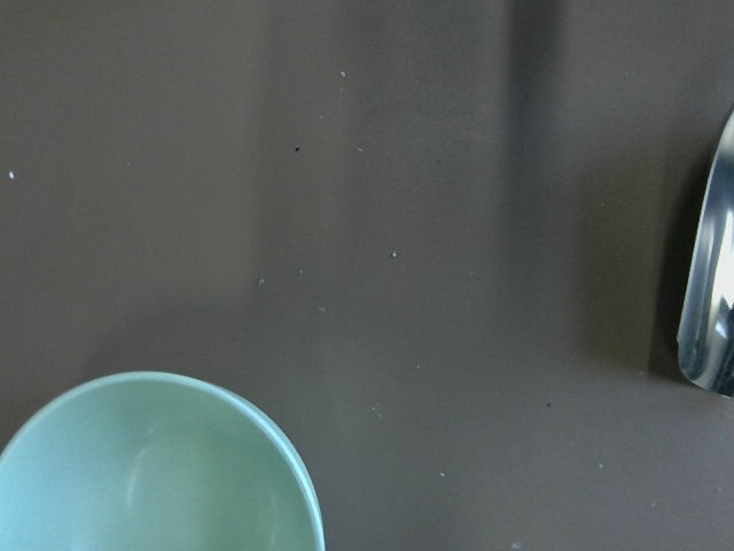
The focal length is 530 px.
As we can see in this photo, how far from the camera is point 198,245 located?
10.10 inches

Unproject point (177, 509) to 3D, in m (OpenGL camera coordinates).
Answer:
(-0.088, -0.109, -0.245)

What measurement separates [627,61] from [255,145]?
17.9 cm

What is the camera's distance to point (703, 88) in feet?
0.790

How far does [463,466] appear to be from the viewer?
23.8 centimetres

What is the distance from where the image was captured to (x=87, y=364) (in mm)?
257

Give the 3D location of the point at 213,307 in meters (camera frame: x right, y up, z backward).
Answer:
(-0.074, -0.016, -0.254)

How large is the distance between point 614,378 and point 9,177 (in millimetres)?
308

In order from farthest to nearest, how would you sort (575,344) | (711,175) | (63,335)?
1. (63,335)
2. (575,344)
3. (711,175)

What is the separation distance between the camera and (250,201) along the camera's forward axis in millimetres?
256

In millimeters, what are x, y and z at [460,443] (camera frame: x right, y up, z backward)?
(41, -76, -239)

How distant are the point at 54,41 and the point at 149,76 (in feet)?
0.185

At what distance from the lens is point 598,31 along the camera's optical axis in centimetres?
24.7

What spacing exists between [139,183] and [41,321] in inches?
3.29

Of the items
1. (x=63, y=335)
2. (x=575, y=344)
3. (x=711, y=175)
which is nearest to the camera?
(x=711, y=175)

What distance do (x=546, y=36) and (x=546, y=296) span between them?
12.2cm

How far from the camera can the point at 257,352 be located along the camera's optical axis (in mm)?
250

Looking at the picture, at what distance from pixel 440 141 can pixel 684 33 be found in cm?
12.2

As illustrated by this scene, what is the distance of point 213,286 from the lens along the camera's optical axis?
0.254 metres

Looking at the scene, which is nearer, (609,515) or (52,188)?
(609,515)

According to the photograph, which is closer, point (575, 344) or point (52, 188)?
point (575, 344)

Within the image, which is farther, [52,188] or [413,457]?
[52,188]

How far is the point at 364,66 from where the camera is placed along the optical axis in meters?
0.256
